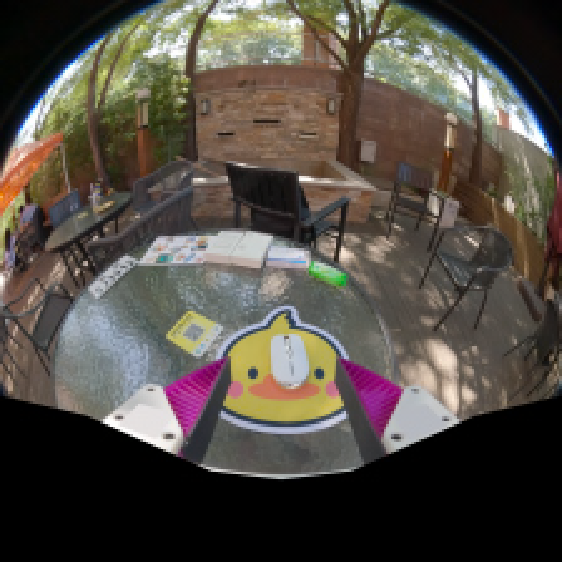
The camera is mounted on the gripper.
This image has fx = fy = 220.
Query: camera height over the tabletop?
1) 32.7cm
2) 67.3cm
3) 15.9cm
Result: 1
